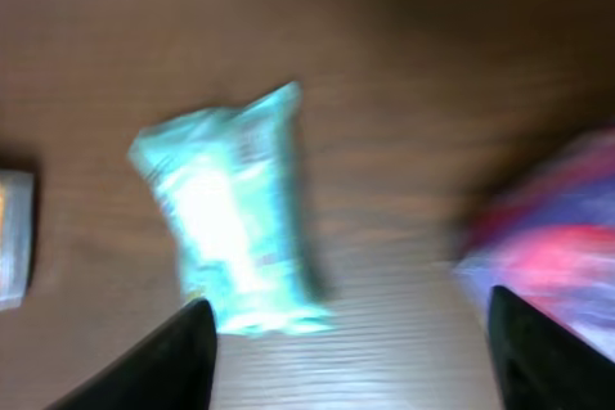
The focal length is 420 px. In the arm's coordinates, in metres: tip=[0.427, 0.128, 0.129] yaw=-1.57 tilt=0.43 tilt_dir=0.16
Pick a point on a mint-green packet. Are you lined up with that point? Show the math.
Mint-green packet: at (211, 158)
Going straight down, the gripper lands at: (359, 238)
Gap right in the image ≈ -0.072 m
Gap up in the image ≈ 0.043 m
Image right, in the arm's axes = (cos(yaw), sin(yaw)) = (cos(-1.57), sin(-1.57)) = (0.001, -1.000)
Image up, in the arm's axes = (-sin(yaw), cos(yaw)) = (1.000, 0.001)
Move = gap right × image right + gap up × image up = -0.072 × (0.001, -1.000) + 0.043 × (1.000, 0.001) = (0.043, 0.072) m
Target = tip + move = (0.427, 0.128) + (0.043, 0.072) = (0.470, 0.200) m
Distance to move = √(0.043² + 0.072²) = 0.084 m
Lined up (within 0.02 m)? 0.084 ≥ 0.02, so no
